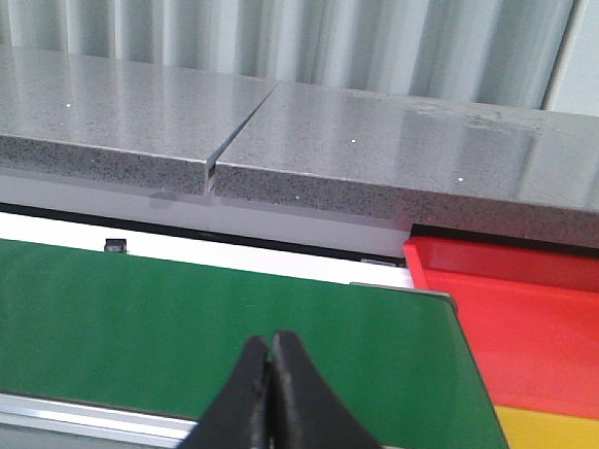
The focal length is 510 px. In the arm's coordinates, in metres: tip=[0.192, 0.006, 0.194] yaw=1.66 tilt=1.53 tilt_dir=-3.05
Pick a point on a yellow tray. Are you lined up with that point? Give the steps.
Yellow tray: pixel (555, 444)
Going straight down, the gripper lands: below the picture
Offset right in the picture ≈ 0.188 m
Offset up in the picture ≈ 0.157 m
Picture right, in the arm's axes = (cos(yaw), sin(yaw)) = (cos(1.66), sin(1.66)) = (-0.089, 0.996)
Picture up, in the arm's axes = (-sin(yaw), cos(yaw)) = (-0.996, -0.089)
Move = offset right * picture right + offset up * picture up = 0.188 * (-0.089, 0.996) + 0.157 * (-0.996, -0.089) = (-0.173, 0.173) m
New position = tip + move = (0.192, 0.006) + (-0.173, 0.173) = (0.019, 0.179) m
Distance to move = sqrt((-0.173)^2 + 0.173^2) = 0.245 m
Lined up (within 0.02 m)? 0.245 >= 0.02, so no
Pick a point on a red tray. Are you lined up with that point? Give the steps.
Red tray: pixel (519, 330)
Going straight down, the gripper lands: below the picture
Offset right in the picture ≈ 0.229 m
Offset up in the picture ≈ 0.299 m
Picture right, in the arm's axes = (cos(yaw), sin(yaw)) = (cos(1.66), sin(1.66)) = (-0.089, 0.996)
Picture up, in the arm's axes = (-sin(yaw), cos(yaw)) = (-0.996, -0.089)
Move = offset right * picture right + offset up * picture up = 0.229 * (-0.089, 0.996) + 0.299 * (-0.996, -0.089) = (-0.318, 0.201) m
New position = tip + move = (0.192, 0.006) + (-0.318, 0.201) = (-0.126, 0.207) m
Distance to move = sqrt((-0.318)^2 + 0.201^2) = 0.376 m
Lined up (within 0.02 m)? 0.376 >= 0.02, so no
